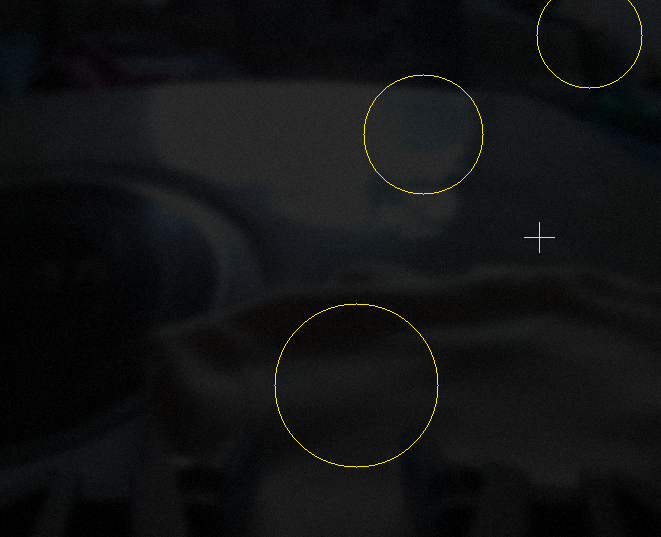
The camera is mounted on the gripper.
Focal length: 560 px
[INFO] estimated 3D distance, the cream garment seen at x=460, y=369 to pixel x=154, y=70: 149.9 cm.
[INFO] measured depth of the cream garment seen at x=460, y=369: 20.9 cm.
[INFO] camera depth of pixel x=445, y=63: 207.5 cm.
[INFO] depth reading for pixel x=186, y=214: 33.3 cm.
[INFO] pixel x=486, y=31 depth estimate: 201.7 cm.
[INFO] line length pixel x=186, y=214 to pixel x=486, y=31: 205.2 cm.
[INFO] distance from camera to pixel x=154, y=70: 146.0 cm.
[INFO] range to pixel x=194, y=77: 150.7 cm.
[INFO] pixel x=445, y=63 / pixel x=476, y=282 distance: 204.1 cm.
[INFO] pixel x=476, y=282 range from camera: 25.2 cm.
